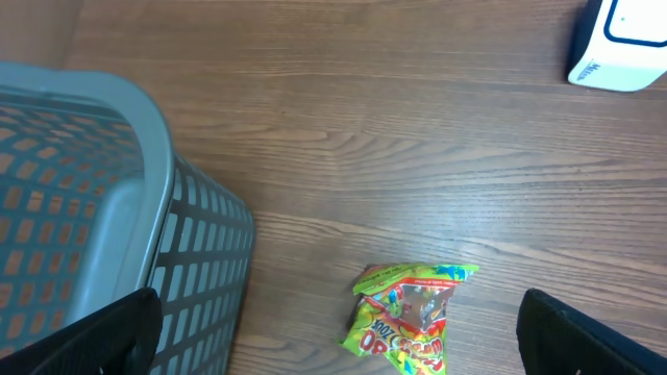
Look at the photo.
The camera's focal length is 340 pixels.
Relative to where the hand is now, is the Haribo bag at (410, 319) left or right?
From what I can see, right.
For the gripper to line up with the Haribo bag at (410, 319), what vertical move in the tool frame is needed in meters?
Jog 0.229 m down.
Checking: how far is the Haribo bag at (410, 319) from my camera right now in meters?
It's roughly 0.383 m from the lens.
